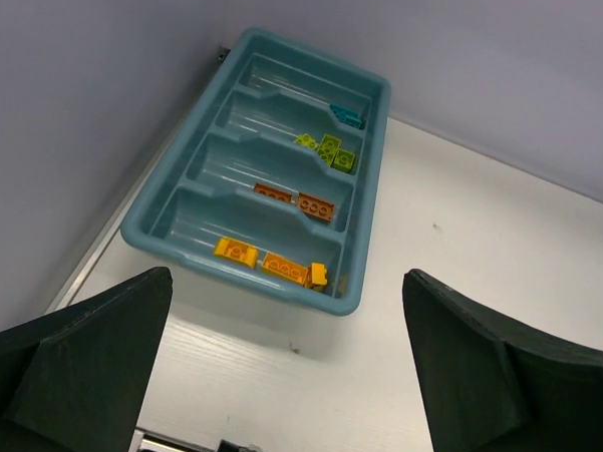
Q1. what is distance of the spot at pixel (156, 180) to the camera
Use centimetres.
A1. 48.9cm

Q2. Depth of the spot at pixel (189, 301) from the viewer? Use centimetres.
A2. 51.3cm

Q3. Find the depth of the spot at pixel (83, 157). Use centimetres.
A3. 46.1cm

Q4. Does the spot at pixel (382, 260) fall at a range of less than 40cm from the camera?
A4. No

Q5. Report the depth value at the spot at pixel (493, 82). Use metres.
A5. 0.769m

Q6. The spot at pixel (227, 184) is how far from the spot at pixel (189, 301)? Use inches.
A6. 8.0in

